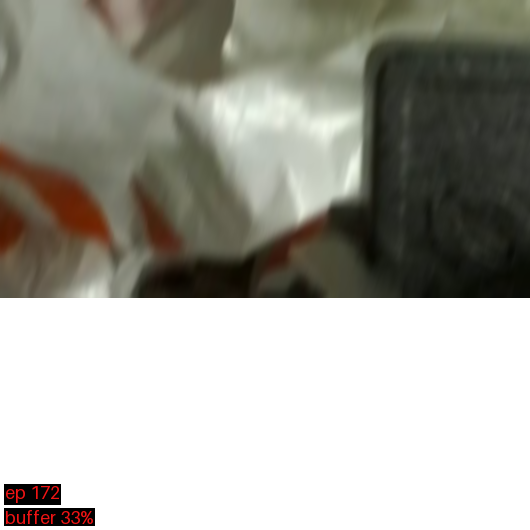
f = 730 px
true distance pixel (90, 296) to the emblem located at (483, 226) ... 297 millimeters
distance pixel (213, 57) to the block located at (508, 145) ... 254 millimeters
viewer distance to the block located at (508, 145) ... 118 millimeters
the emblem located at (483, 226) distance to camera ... 121 millimeters
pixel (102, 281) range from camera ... 374 millimeters
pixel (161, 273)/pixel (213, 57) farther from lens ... Pixel (161, 273)
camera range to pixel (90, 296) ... 383 millimeters
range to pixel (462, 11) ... 314 millimeters
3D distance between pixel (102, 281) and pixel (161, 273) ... 48 millimeters
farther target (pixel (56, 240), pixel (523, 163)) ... Pixel (56, 240)
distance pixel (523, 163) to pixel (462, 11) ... 211 millimeters
